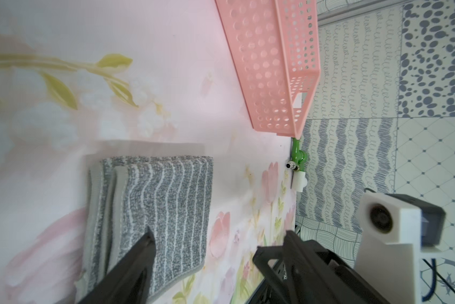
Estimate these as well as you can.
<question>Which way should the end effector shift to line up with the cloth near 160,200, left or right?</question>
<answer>left</answer>
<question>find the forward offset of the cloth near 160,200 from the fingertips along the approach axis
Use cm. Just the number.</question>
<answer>7</answer>
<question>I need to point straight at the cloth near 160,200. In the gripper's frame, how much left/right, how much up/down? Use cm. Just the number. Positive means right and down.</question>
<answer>(-6, 4)</answer>
